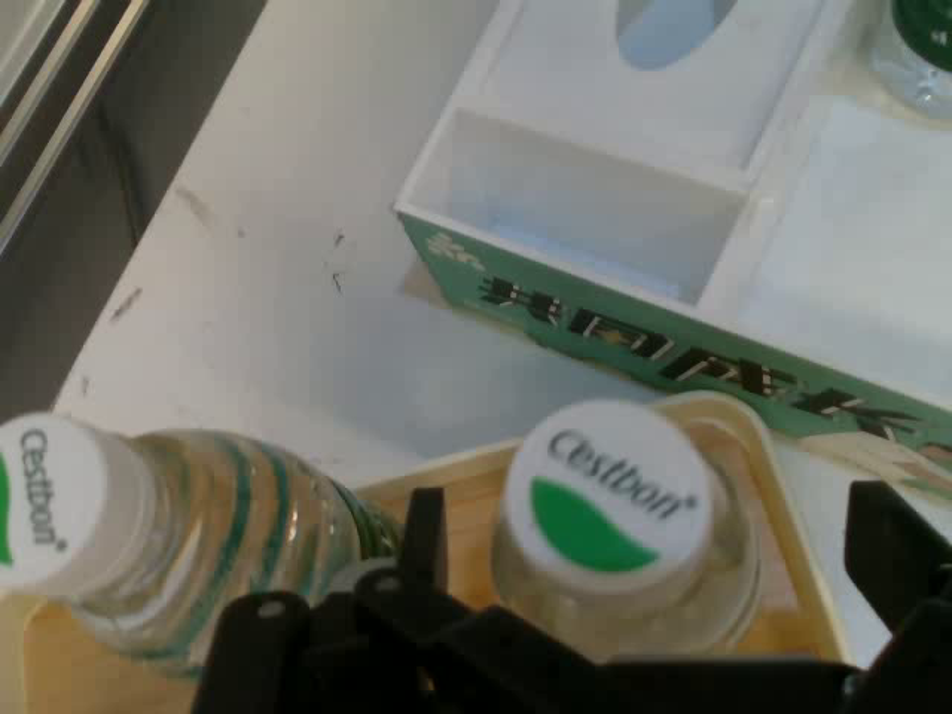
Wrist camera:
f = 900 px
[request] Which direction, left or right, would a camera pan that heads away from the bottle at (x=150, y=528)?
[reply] Right
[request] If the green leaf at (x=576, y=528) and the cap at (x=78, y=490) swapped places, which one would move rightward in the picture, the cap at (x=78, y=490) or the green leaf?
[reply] The cap
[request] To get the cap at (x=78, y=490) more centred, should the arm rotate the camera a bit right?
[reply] No
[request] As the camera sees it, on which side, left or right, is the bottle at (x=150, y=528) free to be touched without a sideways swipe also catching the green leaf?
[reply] Left
